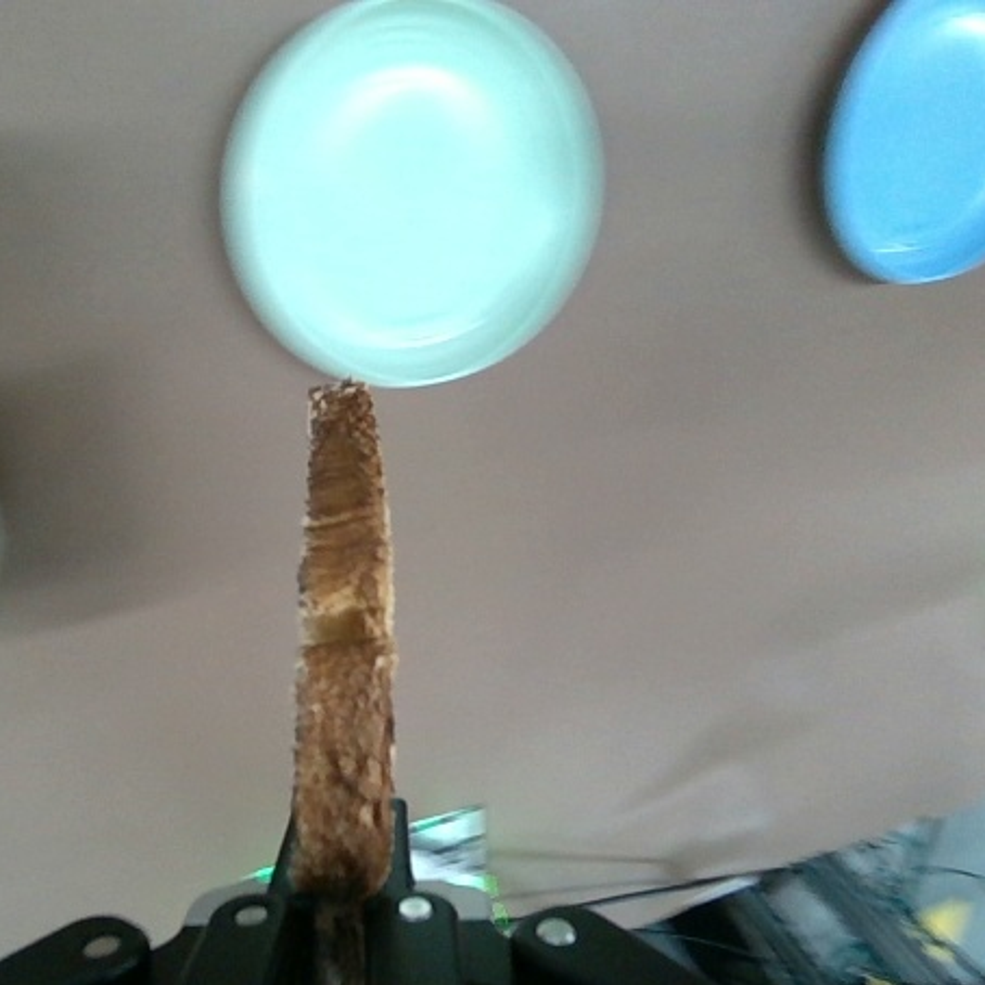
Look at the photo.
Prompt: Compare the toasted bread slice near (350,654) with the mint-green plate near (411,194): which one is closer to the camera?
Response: toasted bread slice

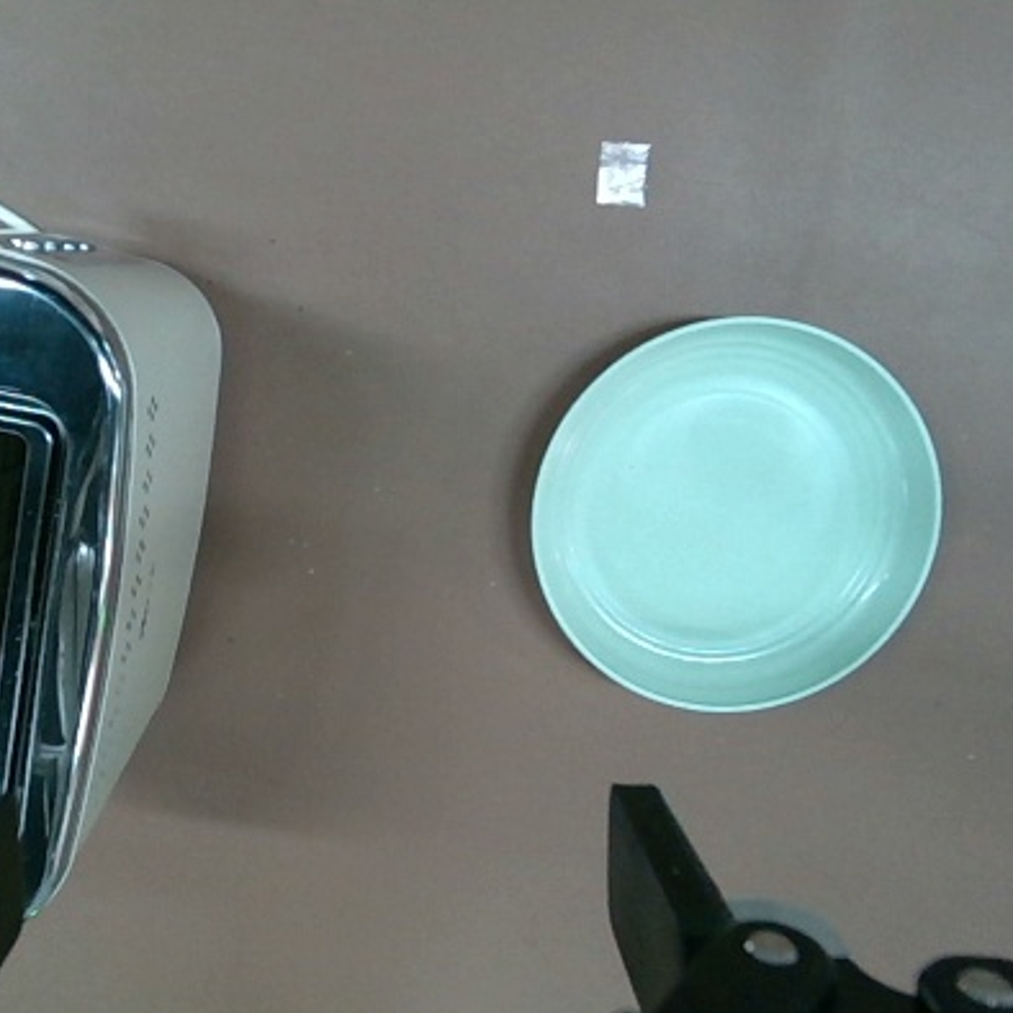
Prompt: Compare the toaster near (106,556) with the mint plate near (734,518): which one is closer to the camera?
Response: toaster

